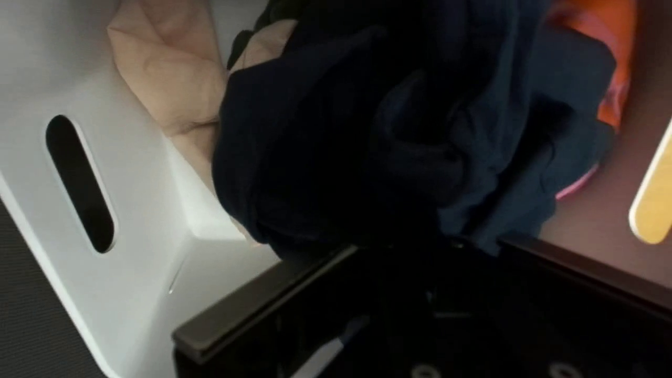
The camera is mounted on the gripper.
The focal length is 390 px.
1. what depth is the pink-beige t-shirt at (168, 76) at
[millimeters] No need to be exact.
285 millimetres
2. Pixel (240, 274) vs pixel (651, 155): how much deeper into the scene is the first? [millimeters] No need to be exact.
123 millimetres
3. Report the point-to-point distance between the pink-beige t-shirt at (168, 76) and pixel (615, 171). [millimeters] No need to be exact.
332 millimetres
